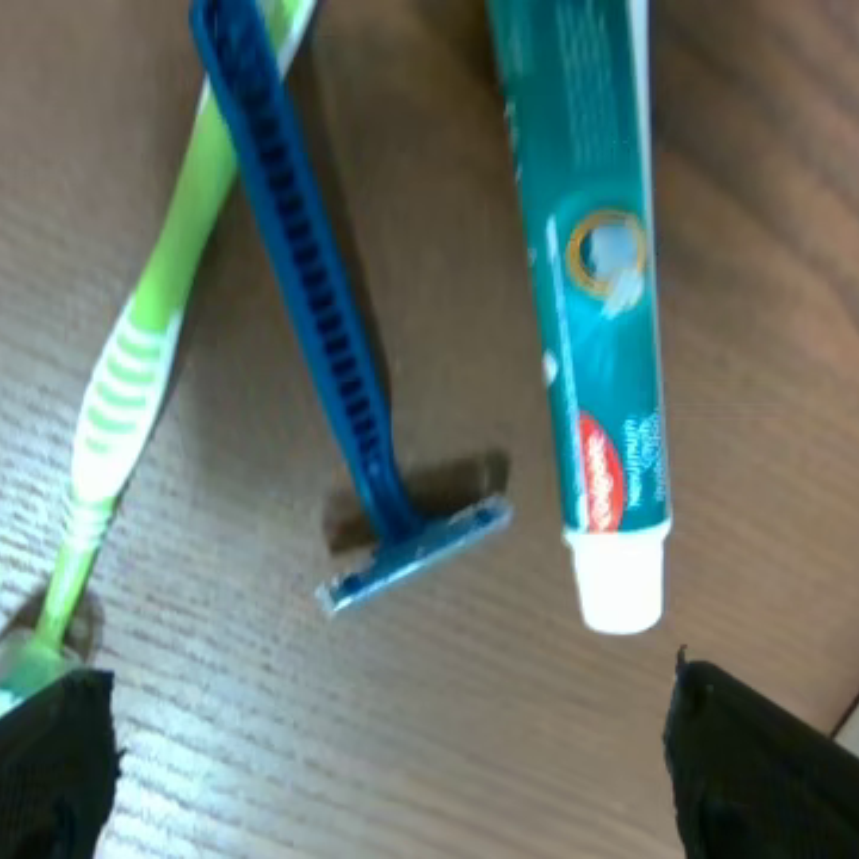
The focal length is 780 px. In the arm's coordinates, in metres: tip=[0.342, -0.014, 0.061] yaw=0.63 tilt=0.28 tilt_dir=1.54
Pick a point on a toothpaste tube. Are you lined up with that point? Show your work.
Toothpaste tube: at (569, 39)
Where the gripper would land: (312, 510)
Error right in the picture ≈ 0.046 m
Error up in the picture ≈ 0.092 m
Picture right, in the arm's axes = (cos(yaw), sin(yaw)) = (cos(0.63), sin(0.63)) = (0.808, 0.589)
Picture up, in the arm's axes = (-sin(yaw), cos(yaw)) = (-0.589, 0.808)
Move = error right × picture right + error up × picture up = 0.046 × (0.808, 0.589) + 0.092 × (-0.589, 0.808) = (-0.017, 0.101) m
Goal = tip + move = (0.342, -0.014) + (-0.017, 0.101) = (0.325, 0.087) m
Distance to move = √((-0.017)² + 0.101²) = 0.102 m
Lined up (within 0.02 m)? 0.102 ≥ 0.02, so no
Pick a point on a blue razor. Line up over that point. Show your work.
Blue razor: at (421, 540)
Where the gripper would land: (312, 510)
Error right in the picture ≈ 0.022 m
Error up in the picture ≈ -0.005 m
Picture right, in the arm's axes = (cos(yaw), sin(yaw)) = (cos(0.63), sin(0.63)) = (0.808, 0.589)
Picture up, in the arm's axes = (-sin(yaw), cos(yaw)) = (-0.589, 0.808)
Move = error right × picture right + error up × picture up = 0.022 × (0.808, 0.589) + (-0.005) × (-0.589, 0.808) = (0.021, 0.009) m
Goal = tip + move = (0.342, -0.014) + (0.021, 0.009) = (0.363, -0.005) m
Distance to move = √(0.021² + 0.009²) = 0.023 m
Lined up before the move (within 0.02 m)? 0.023 ≥ 0.02, so no
